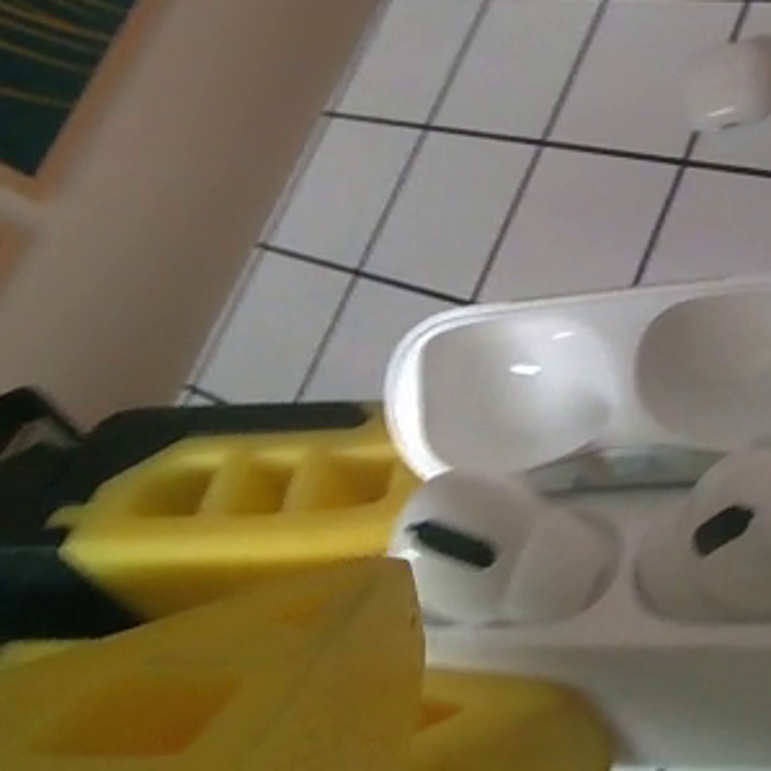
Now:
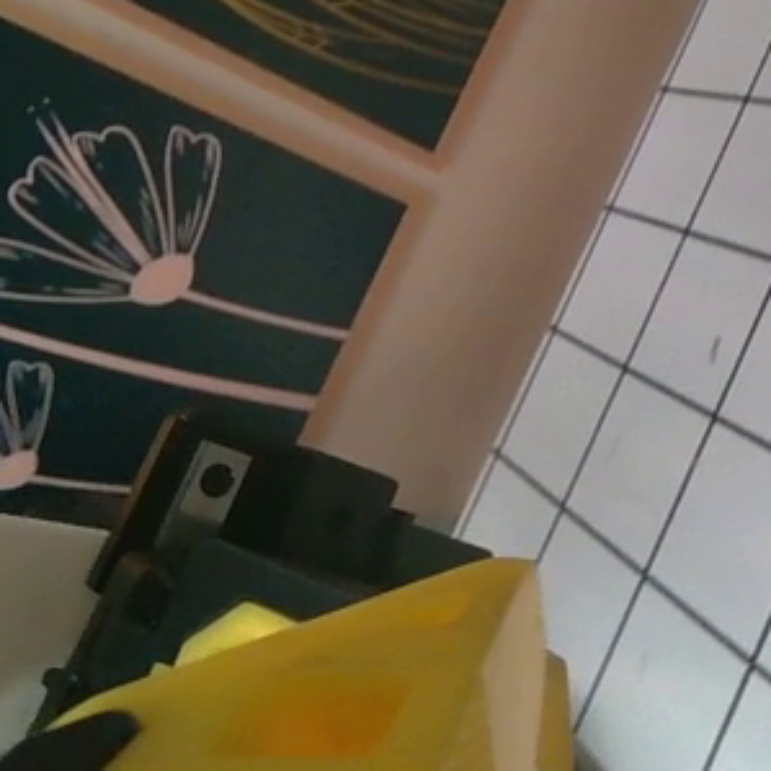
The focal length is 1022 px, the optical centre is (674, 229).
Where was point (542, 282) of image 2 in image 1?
[176, 333]
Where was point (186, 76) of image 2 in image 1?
out of view
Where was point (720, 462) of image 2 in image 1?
hidden
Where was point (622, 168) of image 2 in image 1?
[279, 201]
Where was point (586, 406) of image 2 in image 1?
hidden
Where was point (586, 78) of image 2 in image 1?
[235, 98]
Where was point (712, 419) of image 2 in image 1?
hidden
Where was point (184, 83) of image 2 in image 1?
out of view
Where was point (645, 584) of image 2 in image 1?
hidden
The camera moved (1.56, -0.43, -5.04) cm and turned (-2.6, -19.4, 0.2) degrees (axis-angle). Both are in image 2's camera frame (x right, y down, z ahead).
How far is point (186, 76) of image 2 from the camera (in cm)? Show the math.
In image 1: out of view, so can't triangulate
Depth ≈ 67.2 cm
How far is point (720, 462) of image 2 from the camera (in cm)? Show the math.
In image 1: hidden, so can't triangulate
Depth ≈ 58.3 cm
